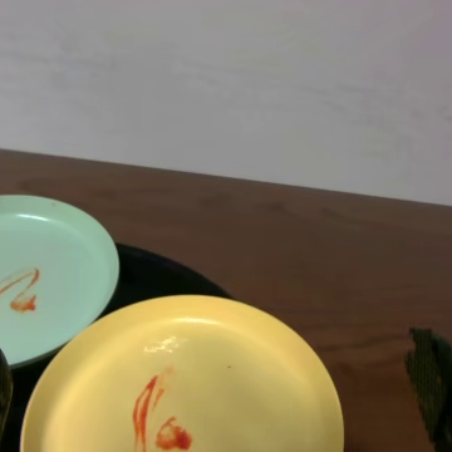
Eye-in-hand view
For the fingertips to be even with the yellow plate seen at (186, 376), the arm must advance 14.2 cm.
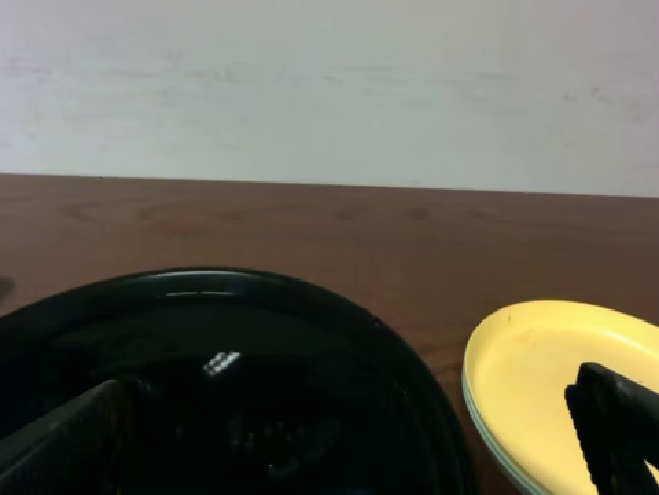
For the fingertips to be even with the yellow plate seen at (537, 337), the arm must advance 21.4 cm.
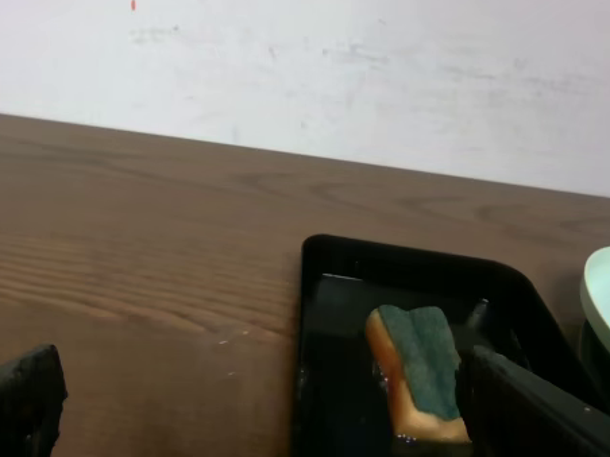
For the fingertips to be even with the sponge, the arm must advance 15.7 cm.
